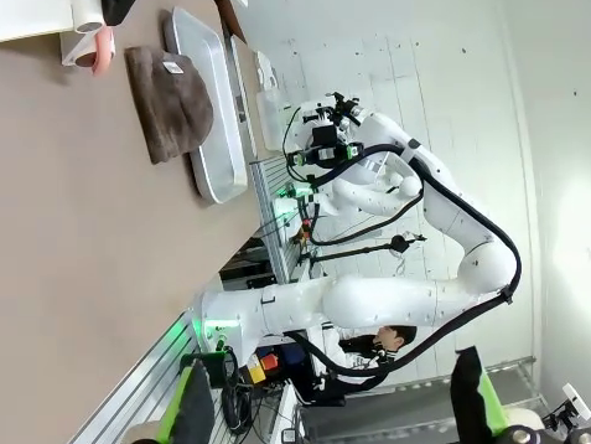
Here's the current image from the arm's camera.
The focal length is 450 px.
1. Is the surface at (x=221, y=56) nearer the camera than the surface at (x=113, y=173), or is it the reverse?
(a) the surface at (x=113, y=173) (b) the surface at (x=221, y=56)
a
2. Distance from the surface at (x=363, y=264) to the surface at (x=115, y=227)?
(a) 1948mm (b) 3377mm
b
3. How far is the surface at (x=407, y=417) located from the surface at (x=113, y=173)?
(a) 3822mm (b) 1901mm
a
